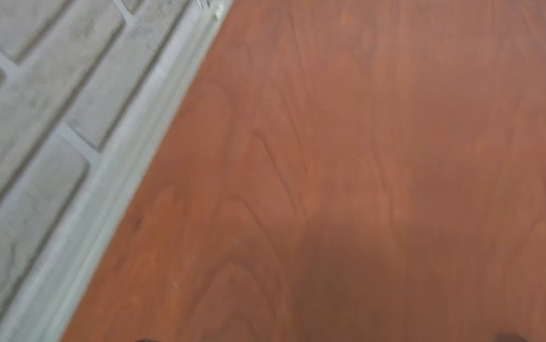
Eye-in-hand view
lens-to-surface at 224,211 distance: 24.5 centimetres
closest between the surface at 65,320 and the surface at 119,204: The surface at 65,320
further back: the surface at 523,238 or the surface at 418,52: The surface at 418,52
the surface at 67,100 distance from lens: 31.0 centimetres
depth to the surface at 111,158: 34.6 centimetres
